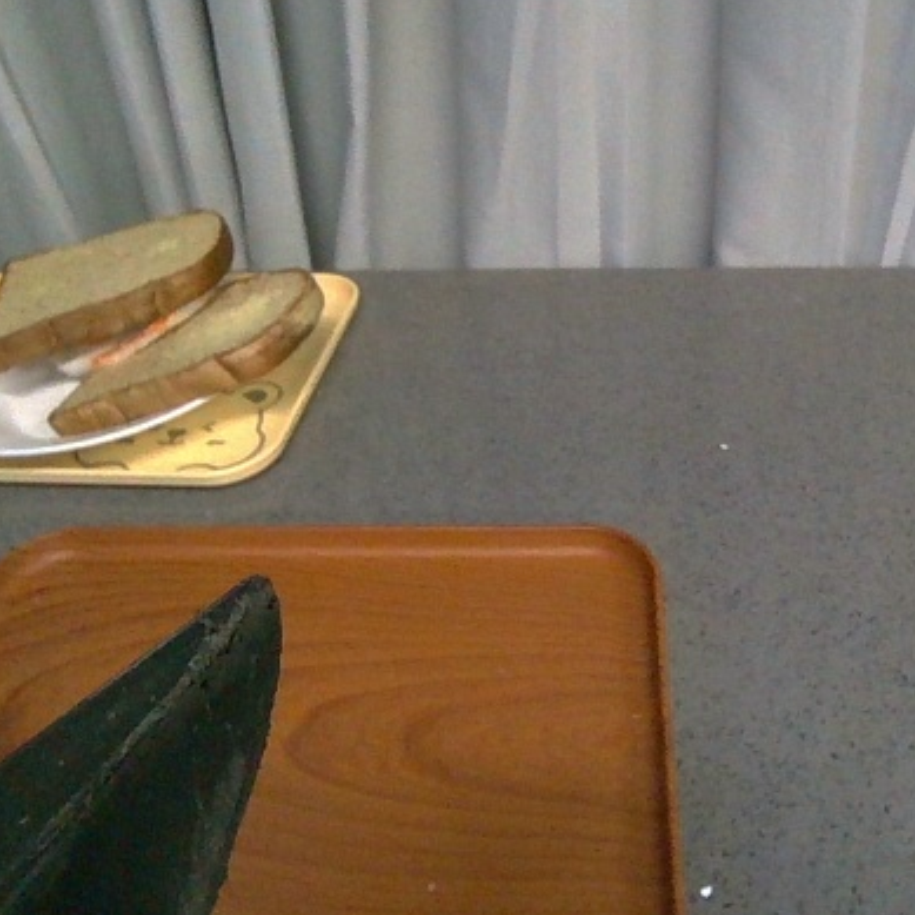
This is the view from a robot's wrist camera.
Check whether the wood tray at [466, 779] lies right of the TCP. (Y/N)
N
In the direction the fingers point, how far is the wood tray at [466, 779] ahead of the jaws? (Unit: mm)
about 151 mm
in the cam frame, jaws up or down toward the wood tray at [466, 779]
down
